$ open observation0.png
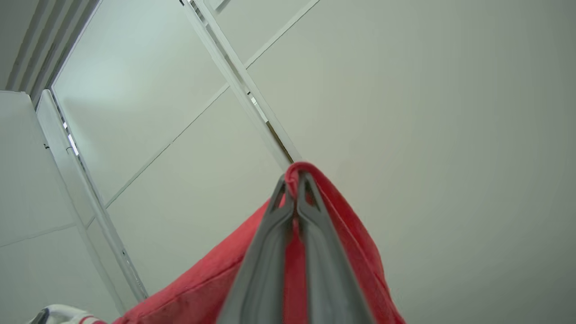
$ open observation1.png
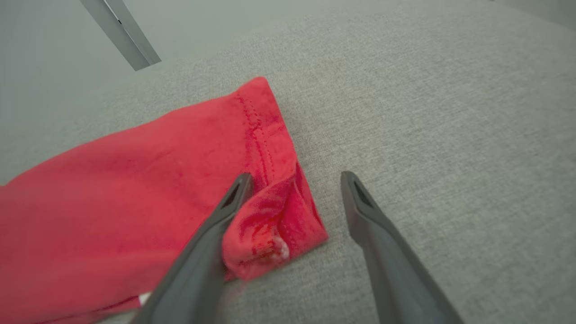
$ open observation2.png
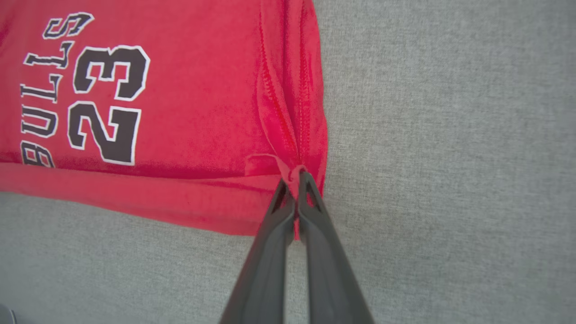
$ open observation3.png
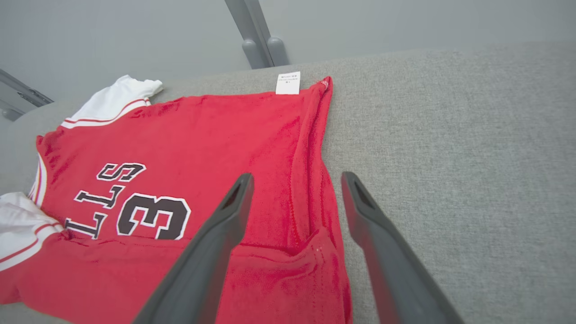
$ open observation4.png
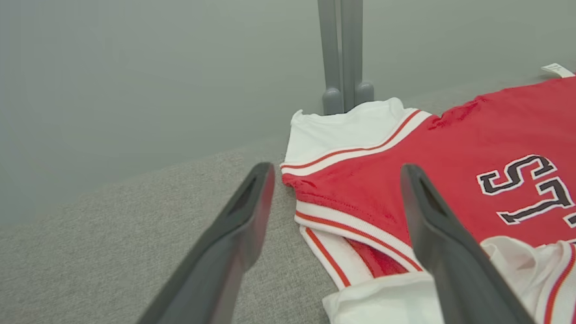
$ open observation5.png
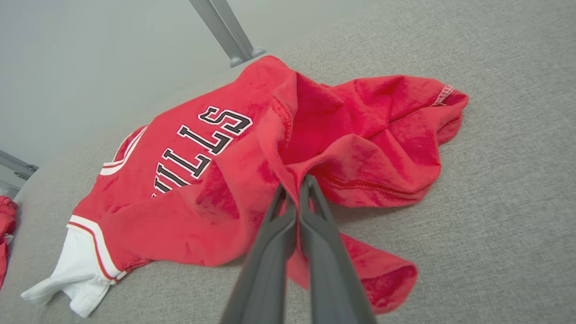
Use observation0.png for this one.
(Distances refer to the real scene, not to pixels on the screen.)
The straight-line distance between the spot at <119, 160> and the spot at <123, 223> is 32.1 cm.
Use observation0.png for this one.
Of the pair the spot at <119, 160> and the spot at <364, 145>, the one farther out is the spot at <119, 160>.
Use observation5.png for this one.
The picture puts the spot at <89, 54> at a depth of 67.2 cm.
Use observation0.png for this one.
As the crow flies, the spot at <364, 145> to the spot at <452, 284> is 45.0 cm.
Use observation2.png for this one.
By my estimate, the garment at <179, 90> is 16.0 cm from the camera.
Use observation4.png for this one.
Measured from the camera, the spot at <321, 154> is 27.8 cm away.
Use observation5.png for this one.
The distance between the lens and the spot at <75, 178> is 42.5 cm.
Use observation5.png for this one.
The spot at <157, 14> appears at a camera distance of 60.6 cm.
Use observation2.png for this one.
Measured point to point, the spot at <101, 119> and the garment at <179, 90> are 7.2 cm apart.
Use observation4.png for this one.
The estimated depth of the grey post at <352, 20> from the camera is 55.6 cm.
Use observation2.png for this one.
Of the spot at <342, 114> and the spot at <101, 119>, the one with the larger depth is the spot at <101, 119>.
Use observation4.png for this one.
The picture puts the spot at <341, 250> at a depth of 21.0 cm.
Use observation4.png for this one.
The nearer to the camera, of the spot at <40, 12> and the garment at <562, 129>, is the garment at <562, 129>.
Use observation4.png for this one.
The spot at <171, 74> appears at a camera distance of 54.7 cm.
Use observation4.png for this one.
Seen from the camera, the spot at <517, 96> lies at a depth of 30.7 cm.
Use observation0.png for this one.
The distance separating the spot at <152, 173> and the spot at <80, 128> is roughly 61.6 cm.
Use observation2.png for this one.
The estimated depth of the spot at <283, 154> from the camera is 13.7 cm.
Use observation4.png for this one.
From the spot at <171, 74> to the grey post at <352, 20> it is 32.8 cm.
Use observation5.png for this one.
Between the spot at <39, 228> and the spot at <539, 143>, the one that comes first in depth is the spot at <539, 143>.
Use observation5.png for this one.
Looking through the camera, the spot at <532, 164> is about 17.3 cm away.
